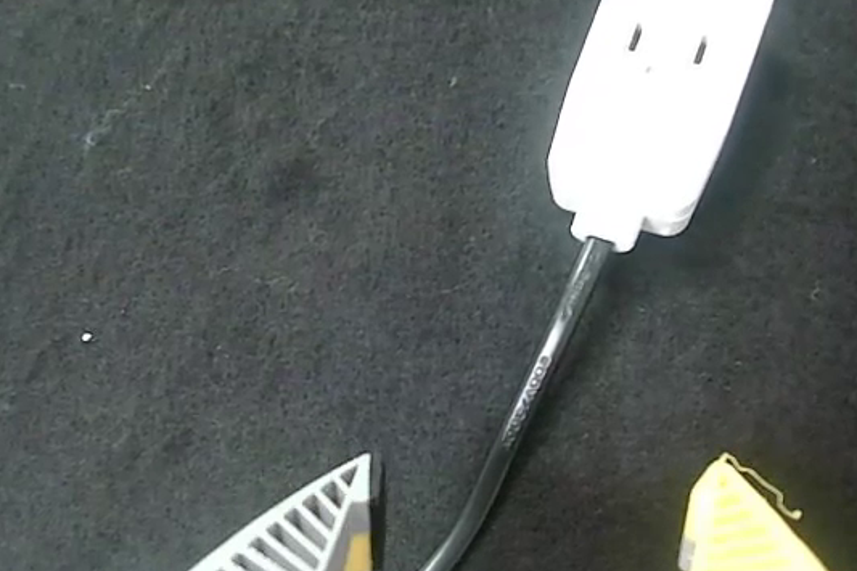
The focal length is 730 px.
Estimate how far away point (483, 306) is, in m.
0.154
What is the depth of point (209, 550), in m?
0.159
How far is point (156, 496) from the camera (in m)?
0.164
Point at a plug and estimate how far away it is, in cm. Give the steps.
Position in the image: (653, 92)
Edge pixels: (574, 73), (729, 128)
Span in the image = sqrt((729 - 574)^2 + (128 - 73)^2) = 164 px
Actual span ≈ 3.0 cm
Depth = focal length * actual span / span in the image = 730 * 3.0 / 164 = 13.4 cm
